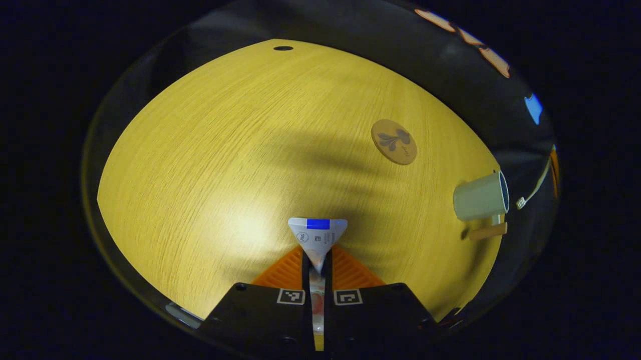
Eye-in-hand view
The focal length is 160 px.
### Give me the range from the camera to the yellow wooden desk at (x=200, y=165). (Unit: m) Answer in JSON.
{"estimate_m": 0.137}

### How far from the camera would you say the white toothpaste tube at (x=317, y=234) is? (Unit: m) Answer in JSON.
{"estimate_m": 0.120}

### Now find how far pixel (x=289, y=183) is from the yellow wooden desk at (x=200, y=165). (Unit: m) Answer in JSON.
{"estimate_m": 0.103}

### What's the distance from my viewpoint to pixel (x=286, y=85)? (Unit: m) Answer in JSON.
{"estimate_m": 0.200}

